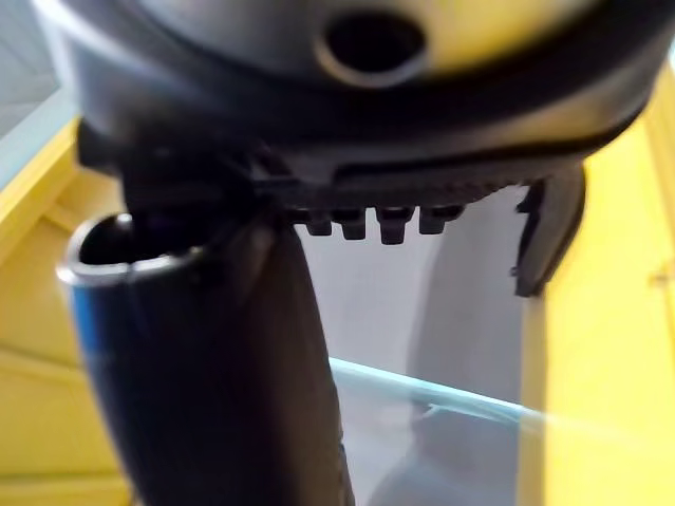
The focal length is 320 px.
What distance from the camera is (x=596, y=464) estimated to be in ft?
0.597

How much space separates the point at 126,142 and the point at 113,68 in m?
0.011

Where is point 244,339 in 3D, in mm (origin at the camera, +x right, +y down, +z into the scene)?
(-16, 15, 55)

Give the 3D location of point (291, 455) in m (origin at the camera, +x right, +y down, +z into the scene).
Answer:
(-0.010, 0.043, 0.068)

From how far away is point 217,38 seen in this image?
0.050 metres

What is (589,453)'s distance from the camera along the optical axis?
0.626ft

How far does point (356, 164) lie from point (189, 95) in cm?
3.0

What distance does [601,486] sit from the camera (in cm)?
17.1

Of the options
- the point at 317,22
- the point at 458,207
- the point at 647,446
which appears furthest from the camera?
the point at 647,446

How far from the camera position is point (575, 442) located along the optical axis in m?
0.207

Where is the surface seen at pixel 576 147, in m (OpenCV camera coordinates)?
(0.047, -0.021, 0.062)

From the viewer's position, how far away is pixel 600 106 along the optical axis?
2.21 inches

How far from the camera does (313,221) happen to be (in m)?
0.096

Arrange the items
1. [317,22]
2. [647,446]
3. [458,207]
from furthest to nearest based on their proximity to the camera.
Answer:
[647,446]
[458,207]
[317,22]

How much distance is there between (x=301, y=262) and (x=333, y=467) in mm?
57

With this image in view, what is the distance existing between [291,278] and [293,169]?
22 mm

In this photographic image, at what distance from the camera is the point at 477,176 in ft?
0.204

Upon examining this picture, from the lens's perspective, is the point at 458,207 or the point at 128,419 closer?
the point at 128,419

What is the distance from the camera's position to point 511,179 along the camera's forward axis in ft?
0.212

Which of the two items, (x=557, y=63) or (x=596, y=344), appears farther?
(x=596, y=344)

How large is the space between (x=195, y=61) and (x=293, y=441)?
2.88 inches

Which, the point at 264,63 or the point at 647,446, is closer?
the point at 264,63
